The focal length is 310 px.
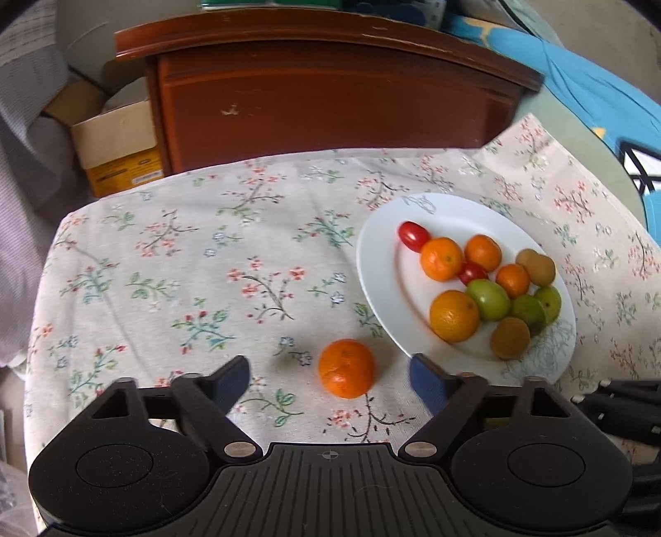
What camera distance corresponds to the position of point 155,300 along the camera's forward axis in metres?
0.192

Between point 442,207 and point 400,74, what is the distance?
14.6 centimetres

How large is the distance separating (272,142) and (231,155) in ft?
0.141

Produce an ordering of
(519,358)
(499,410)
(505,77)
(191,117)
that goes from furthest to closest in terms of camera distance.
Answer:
(505,77) → (191,117) → (519,358) → (499,410)

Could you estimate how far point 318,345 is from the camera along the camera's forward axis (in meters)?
0.187

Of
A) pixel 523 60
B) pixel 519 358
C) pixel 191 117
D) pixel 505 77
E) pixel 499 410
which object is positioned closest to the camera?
pixel 499 410

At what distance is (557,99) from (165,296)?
500 mm

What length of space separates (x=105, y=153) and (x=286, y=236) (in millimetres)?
306

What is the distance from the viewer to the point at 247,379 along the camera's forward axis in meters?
0.135

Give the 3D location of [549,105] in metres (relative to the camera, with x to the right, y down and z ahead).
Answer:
(0.298, -0.247, 0.289)

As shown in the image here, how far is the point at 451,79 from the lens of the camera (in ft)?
0.890

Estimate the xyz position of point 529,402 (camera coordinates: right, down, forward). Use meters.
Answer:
(0.059, 0.035, 0.073)

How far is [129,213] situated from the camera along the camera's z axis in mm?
238

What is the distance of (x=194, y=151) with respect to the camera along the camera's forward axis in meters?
0.256

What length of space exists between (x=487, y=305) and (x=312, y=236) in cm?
14.3

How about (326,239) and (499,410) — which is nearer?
(499,410)

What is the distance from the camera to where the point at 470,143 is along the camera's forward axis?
36.2cm

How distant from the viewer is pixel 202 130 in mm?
242

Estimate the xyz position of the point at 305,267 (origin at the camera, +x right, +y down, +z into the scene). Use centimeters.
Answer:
(-1.9, -1.4, 22.4)

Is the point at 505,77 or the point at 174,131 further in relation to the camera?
the point at 505,77

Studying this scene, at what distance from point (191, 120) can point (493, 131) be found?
1.253 feet

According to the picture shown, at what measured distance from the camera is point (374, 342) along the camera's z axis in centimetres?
19.3

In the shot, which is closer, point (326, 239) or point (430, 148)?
point (326, 239)
